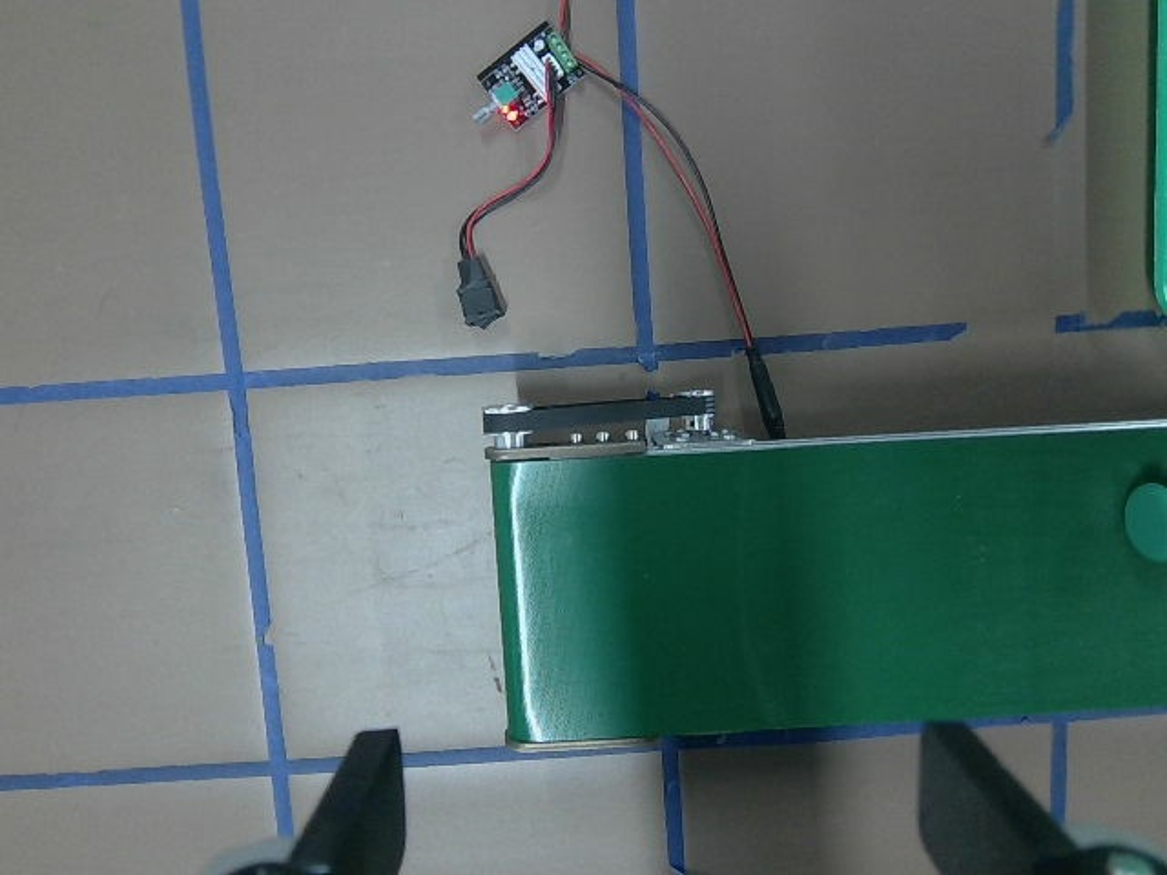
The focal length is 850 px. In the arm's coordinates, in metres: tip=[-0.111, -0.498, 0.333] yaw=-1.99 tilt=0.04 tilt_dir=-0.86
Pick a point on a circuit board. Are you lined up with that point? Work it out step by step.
Circuit board: at (513, 81)
Going straight down, the gripper lands at: (609, 512)
Error right in the image ≈ -0.046 m
Error up in the image ≈ 0.231 m
Image right, in the arm's axes = (cos(yaw), sin(yaw)) = (cos(-1.99), sin(-1.99)) = (-0.407, -0.913)
Image up, in the arm's axes = (-sin(yaw), cos(yaw)) = (0.913, -0.407)
Move = error right * image right + error up * image up = -0.046 * (-0.407, -0.913) + 0.231 * (0.913, -0.407) = (0.230, -0.052) m
Goal = tip + move = (-0.111, -0.498) + (0.230, -0.052) = (0.119, -0.550) m
Length of the move = sqrt(0.230^2 + (-0.052)^2) = 0.236 m
Lined up (within 0.02 m)? 0.236 >= 0.02, so no
